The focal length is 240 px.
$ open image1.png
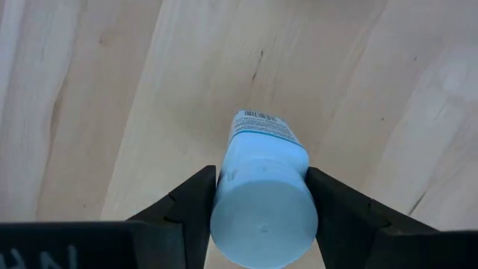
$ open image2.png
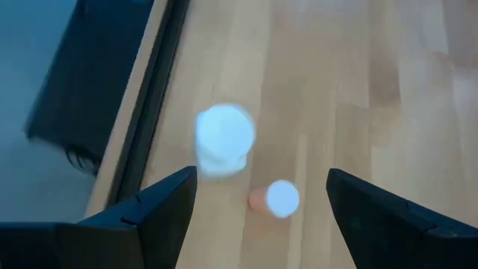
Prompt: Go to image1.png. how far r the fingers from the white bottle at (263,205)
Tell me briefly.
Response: 2.4 cm away.

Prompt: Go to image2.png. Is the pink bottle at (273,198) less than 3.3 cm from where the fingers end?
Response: No.

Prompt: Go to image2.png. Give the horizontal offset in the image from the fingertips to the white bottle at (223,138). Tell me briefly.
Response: Roughly 2.2 cm left.

